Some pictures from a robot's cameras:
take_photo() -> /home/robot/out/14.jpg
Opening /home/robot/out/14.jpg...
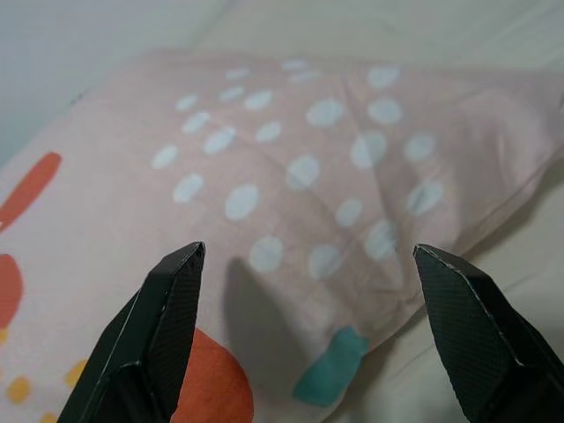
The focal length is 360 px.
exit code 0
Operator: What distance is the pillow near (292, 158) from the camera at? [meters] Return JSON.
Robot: {"answer_m": 0.147}
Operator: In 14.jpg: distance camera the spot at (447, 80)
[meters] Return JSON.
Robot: {"answer_m": 0.165}
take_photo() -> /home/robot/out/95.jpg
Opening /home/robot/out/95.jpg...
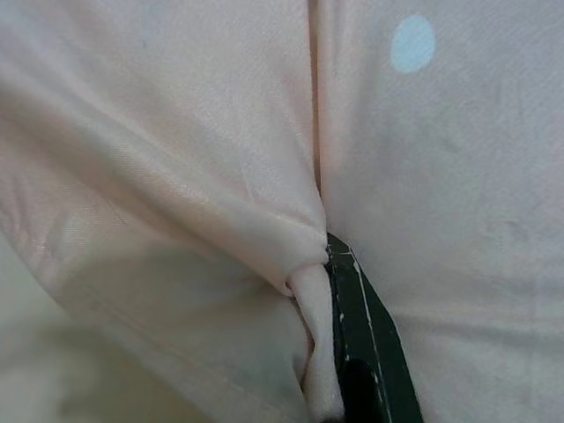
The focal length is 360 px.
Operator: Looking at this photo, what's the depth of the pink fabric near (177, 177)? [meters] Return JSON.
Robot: {"answer_m": 0.085}
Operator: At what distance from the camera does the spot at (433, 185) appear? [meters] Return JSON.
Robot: {"answer_m": 0.085}
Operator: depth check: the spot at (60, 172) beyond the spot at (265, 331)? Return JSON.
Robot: {"answer": true}
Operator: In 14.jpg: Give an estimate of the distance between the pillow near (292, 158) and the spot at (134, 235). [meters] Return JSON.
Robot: {"answer_m": 0.072}
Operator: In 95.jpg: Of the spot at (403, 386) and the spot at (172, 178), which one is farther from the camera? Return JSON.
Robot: {"answer": "spot at (172, 178)"}
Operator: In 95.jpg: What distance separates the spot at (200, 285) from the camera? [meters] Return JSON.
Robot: {"answer_m": 0.089}
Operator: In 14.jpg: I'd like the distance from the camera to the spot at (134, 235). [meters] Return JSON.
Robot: {"answer_m": 0.147}
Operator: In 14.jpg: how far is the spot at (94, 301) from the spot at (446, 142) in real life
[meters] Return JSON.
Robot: {"answer_m": 0.156}
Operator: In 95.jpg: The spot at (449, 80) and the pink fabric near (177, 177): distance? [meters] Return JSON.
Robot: {"answer_m": 0.066}
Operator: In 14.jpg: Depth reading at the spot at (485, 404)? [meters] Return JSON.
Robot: {"answer_m": 0.075}
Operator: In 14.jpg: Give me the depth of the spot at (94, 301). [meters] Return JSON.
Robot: {"answer_m": 0.137}
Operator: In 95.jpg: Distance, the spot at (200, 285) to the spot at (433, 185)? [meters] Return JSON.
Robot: {"answer_m": 0.061}
